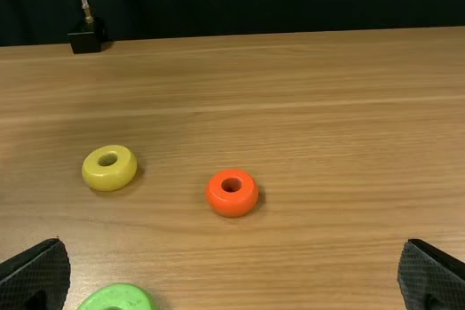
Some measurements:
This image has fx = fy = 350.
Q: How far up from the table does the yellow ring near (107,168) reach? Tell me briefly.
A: In this pose, the height of the yellow ring near (107,168) is 2.1 centimeters.
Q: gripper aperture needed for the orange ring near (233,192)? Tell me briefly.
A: The estimated width of the orange ring near (233,192) is 4.1 centimeters.
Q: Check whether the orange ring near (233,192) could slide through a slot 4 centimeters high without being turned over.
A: yes
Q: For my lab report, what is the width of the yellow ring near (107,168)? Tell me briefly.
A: The breadth of the yellow ring near (107,168) is about 4.7 centimeters.
